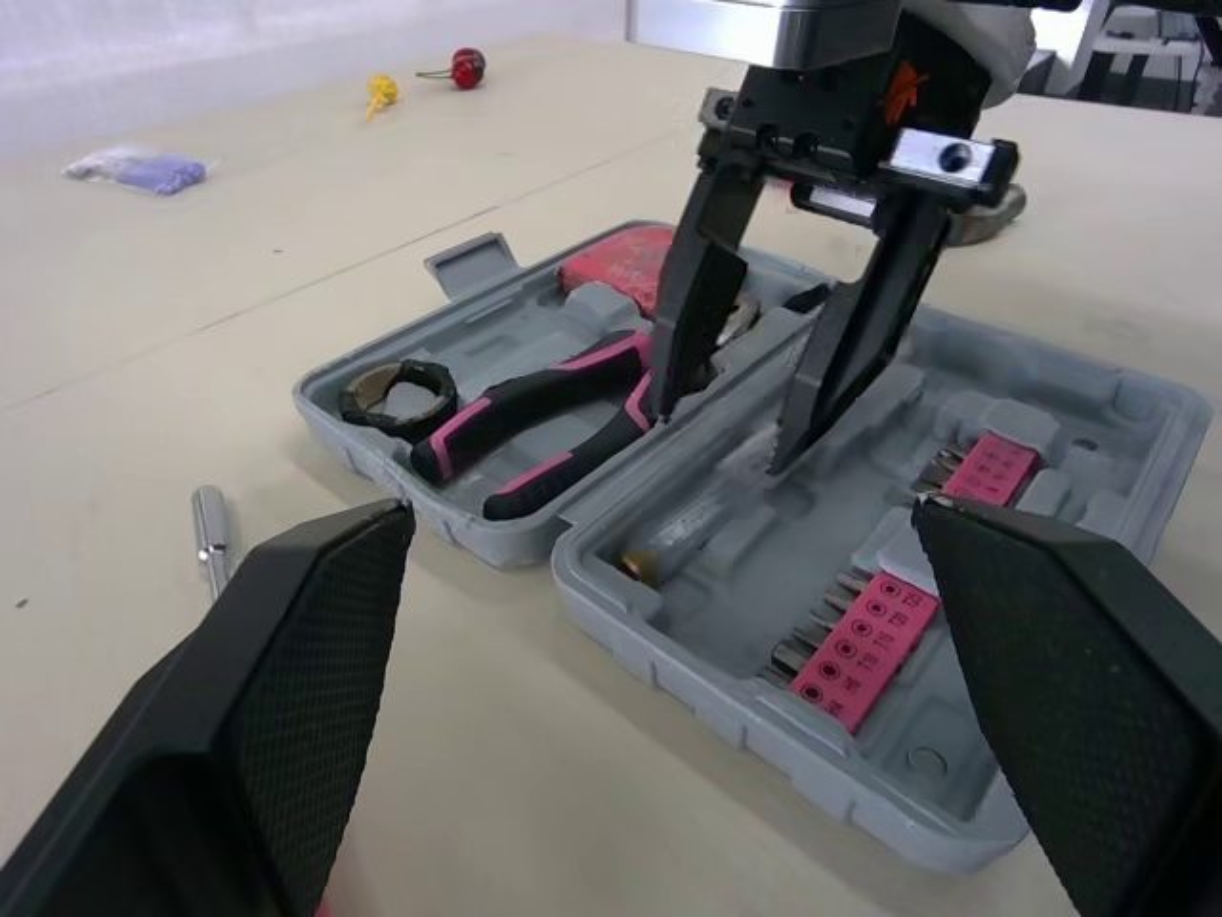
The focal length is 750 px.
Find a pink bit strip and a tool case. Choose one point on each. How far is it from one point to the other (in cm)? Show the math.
Pink bit strip: pixel (846, 677), depth ≈ 17.0 cm
Tool case: pixel (722, 629), depth ≈ 18.9 cm
Difference across the image ≈ 2.7 cm
Depth difference = 18.9 − 17.0 = 1.9 cm
Total distance = √(difference across the image² + depth difference²) = √(2.7² + 1.9²) = 3.3 cm
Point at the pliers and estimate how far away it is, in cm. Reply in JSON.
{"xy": [613, 367], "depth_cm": 27.6}
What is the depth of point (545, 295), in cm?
33.2
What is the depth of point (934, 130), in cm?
17.5
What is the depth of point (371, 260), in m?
0.401
